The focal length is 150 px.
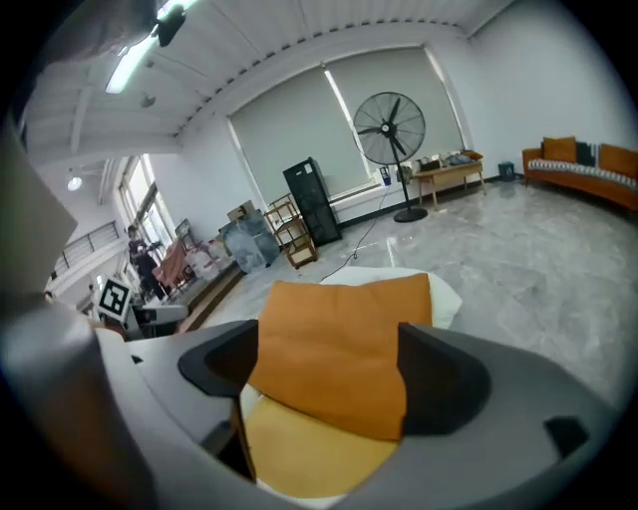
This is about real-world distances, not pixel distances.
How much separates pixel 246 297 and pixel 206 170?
8.095 ft

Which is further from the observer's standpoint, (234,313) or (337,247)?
(337,247)

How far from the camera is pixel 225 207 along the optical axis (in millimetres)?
2440

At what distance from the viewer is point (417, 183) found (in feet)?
6.119

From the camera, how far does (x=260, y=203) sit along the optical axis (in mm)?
2395

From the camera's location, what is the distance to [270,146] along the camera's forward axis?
2071 millimetres

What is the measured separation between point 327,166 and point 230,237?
1815 millimetres

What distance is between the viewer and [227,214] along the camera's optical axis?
2.452 meters

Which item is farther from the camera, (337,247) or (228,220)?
(228,220)

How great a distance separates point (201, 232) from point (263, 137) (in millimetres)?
2297

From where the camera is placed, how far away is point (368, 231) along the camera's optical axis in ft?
5.952

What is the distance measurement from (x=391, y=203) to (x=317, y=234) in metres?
1.211

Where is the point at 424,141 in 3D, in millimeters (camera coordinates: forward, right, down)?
(1749, 1571, -1726)

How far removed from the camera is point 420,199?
1.890 m

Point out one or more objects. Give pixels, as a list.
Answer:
- pillow (338, 349)

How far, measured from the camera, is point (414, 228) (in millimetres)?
1410

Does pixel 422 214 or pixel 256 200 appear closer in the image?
pixel 422 214

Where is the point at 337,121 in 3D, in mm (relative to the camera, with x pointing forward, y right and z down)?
(1810, 217, -1972)
